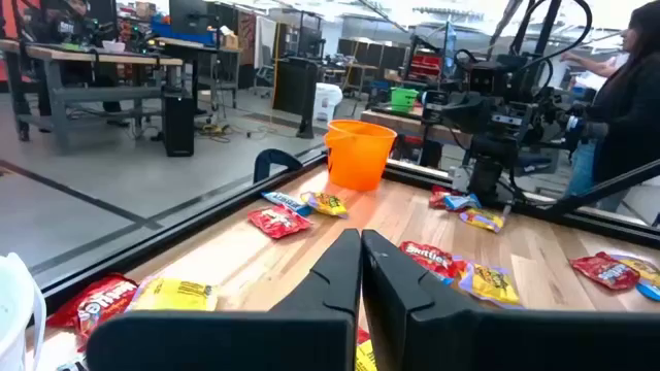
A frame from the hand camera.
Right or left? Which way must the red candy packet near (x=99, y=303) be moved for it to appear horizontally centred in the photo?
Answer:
Right
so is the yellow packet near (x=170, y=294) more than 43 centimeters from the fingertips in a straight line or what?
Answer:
No
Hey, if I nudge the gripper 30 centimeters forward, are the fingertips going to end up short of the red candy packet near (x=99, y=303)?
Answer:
No
